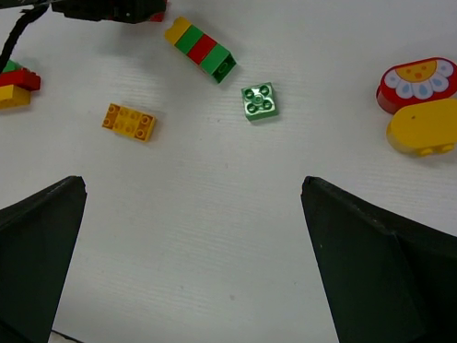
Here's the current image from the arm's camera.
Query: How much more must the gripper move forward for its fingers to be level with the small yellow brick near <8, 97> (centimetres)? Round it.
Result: 26 centimetres
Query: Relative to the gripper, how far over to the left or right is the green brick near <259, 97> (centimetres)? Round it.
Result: right by 7 centimetres
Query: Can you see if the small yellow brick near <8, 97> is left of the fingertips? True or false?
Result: true
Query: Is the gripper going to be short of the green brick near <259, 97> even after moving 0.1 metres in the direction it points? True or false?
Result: true
